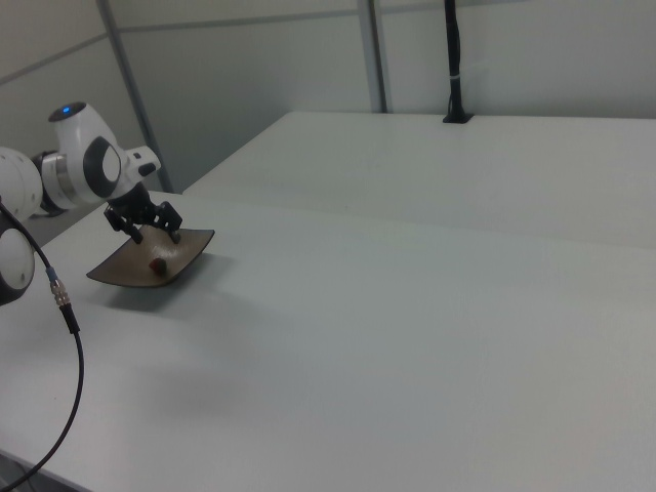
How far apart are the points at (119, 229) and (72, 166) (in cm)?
29.4
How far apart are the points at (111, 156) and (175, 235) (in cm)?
25.9
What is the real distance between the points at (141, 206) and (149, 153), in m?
0.10
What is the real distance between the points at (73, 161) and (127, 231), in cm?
29.6
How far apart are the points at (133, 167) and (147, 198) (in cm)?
8.3
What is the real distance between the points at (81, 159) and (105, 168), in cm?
4.0
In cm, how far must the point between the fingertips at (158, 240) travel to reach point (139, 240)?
4.3
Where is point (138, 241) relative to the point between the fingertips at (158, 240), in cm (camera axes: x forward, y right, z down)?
0.6, -4.3, 0.2
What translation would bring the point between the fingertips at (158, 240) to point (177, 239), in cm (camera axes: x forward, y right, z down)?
-2.9, 4.8, -0.2
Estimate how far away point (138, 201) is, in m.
1.20
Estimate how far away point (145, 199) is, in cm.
121.4
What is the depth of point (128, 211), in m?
1.20
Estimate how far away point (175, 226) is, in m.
1.25
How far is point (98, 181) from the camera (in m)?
1.03
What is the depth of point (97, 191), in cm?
103.5
